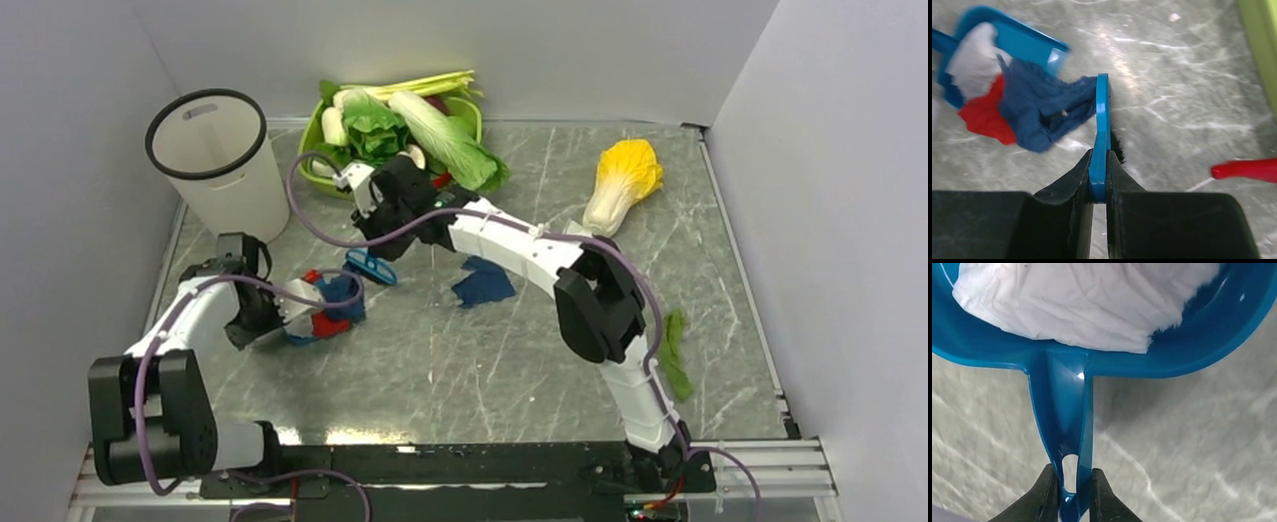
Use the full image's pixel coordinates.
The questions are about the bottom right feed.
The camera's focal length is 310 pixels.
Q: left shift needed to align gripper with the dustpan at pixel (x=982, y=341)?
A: yes
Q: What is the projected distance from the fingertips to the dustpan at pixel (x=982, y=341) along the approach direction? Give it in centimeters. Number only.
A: 1.4
